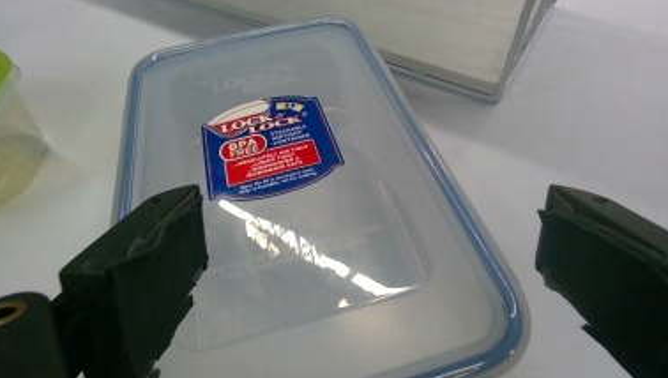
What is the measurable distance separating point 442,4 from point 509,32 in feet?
0.213

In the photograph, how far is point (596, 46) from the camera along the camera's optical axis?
0.292 meters

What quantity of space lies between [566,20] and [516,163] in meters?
0.174

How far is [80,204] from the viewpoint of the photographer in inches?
9.21

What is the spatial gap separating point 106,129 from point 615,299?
0.988ft

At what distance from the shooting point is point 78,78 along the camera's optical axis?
312 millimetres

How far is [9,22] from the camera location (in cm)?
37.6

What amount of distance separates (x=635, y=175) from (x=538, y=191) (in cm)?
5.9

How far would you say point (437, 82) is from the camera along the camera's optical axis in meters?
0.275

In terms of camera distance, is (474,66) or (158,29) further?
(158,29)

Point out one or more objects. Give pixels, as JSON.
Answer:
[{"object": "container", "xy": [317, 214]}]

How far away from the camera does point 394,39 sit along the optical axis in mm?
292

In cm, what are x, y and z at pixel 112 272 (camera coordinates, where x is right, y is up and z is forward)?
(-3.5, -1.3, 6.1)

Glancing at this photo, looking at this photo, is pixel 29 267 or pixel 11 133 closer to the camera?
pixel 29 267

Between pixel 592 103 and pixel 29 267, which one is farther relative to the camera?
pixel 592 103

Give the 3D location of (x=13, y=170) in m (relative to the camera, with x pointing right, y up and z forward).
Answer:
(-0.201, 0.012, 0.240)

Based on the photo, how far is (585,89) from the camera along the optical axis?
0.869 ft

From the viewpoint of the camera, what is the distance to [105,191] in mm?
239
